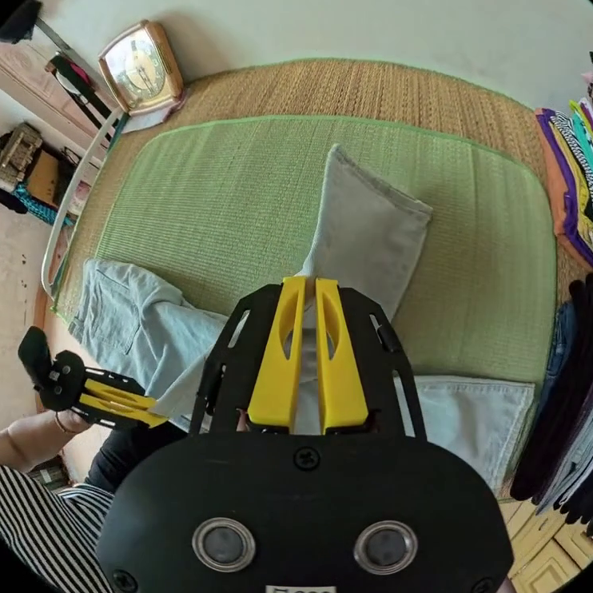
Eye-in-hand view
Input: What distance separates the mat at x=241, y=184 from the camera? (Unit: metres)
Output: 0.383 metres.
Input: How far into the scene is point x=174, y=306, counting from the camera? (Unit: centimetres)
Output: 36.8 centimetres.
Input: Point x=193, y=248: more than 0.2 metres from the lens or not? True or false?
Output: True.
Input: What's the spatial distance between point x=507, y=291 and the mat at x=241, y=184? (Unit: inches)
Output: 19.4 inches.
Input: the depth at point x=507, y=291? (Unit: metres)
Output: 0.253 metres.
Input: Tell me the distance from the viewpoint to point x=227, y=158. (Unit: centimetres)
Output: 40.1 centimetres.
